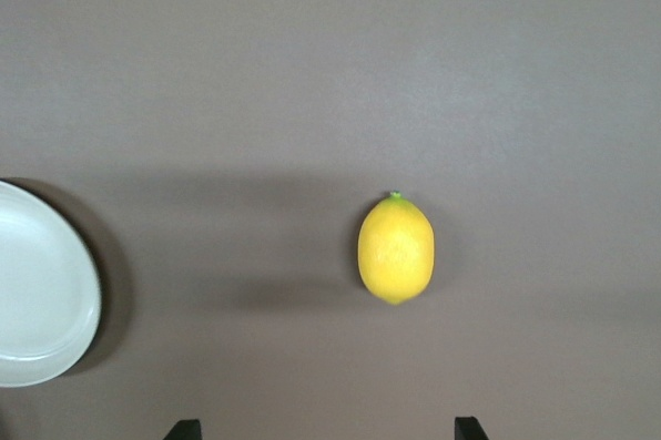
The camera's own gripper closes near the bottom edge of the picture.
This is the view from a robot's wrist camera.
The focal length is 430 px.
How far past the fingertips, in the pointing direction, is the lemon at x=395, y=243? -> approx. 6.9 in
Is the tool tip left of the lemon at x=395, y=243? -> yes
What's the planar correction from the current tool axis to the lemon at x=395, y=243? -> right by 1.6 in, then up by 2.3 in
